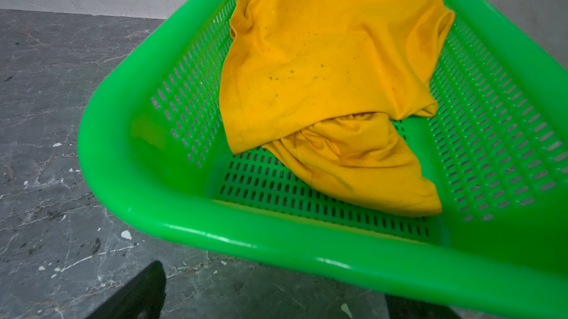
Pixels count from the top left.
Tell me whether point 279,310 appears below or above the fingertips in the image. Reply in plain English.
In the image, point 279,310 is below the fingertips.

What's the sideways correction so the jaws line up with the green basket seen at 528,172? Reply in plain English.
The lateral shift required before the jaws line up with the green basket seen at 528,172 is 14.0 cm to the right.

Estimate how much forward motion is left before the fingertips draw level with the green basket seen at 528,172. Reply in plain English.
The remaining forward travel before the fingers are even with the green basket seen at 528,172 is 4.4 cm.

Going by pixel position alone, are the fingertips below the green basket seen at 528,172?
Yes.

